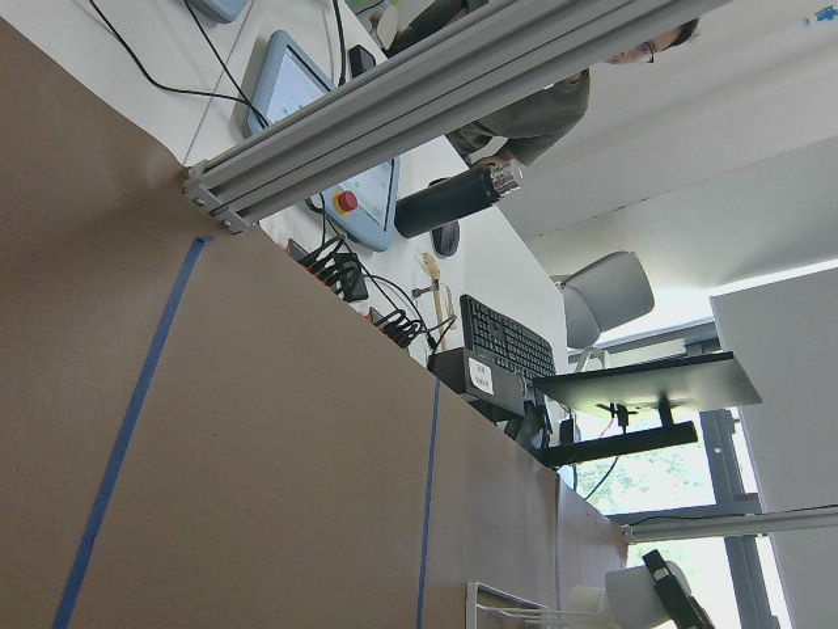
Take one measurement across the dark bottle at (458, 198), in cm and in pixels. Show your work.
Physical size ≈ 6.5 cm
Edge pixels: (450, 178), (465, 215)
Size in pixels = √((465 − 450)² + (215 − 178)²) = 40 px
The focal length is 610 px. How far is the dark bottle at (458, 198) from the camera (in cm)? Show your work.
Depth = focal length × physical size ÷ size in pixels = 610 × 6.5 ÷ 40 = 99.1 cm
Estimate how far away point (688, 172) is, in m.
2.18
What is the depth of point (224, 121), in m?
0.76
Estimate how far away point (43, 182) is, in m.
0.43
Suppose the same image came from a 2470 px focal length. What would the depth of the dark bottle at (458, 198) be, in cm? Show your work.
Depth = focal length × physical size ÷ size in pixels = 2470 × 6.5 ÷ 40 = 401.4 cm
